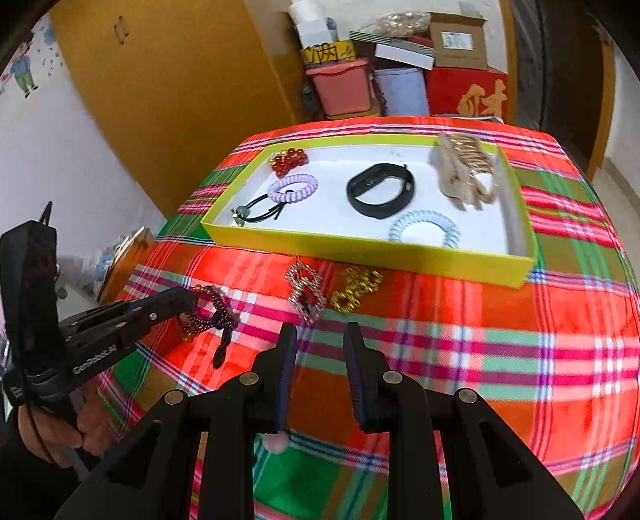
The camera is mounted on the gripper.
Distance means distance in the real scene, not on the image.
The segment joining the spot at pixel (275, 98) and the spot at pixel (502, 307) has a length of 73 cm.
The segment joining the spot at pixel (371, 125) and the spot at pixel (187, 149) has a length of 73 cm.
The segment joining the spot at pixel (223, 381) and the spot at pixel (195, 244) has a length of 17 cm.
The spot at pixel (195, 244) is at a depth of 26 cm.
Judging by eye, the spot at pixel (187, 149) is 75 cm from the camera.
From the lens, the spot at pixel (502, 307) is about 13 cm away.
